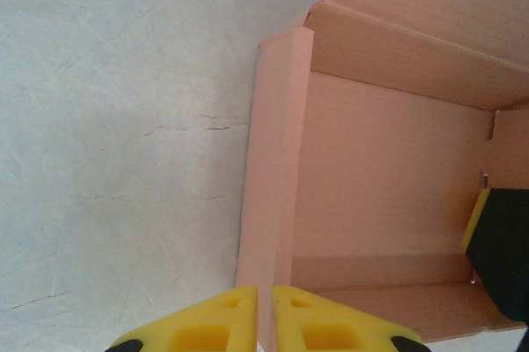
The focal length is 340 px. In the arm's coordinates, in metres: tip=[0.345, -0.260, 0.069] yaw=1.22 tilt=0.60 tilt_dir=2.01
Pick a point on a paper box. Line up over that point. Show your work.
Paper box: pixel (385, 164)
Going straight down, the gripper lands at: (211, 257)
Gap right in the picture ≈ 0.077 m
Gap up in the picture ≈ 0.037 m
Picture right, in the arm's axes = (cos(yaw), sin(yaw)) = (cos(1.22), sin(1.22)) = (0.344, 0.939)
Picture up, in the arm's axes = (-sin(yaw), cos(yaw)) = (-0.939, 0.344)
Move = gap right * picture right + gap up * picture up = 0.077 * (0.344, 0.939) + 0.037 * (-0.939, 0.344) = (-0.008, 0.085) m
Goal = tip + move = (0.345, -0.260) + (-0.008, 0.085) = (0.337, -0.175) m
Length of the move = sqrt((-0.008)^2 + 0.085^2) = 0.085 m
Lined up to begin with (within 0.02 m)? 0.085 >= 0.02, so no
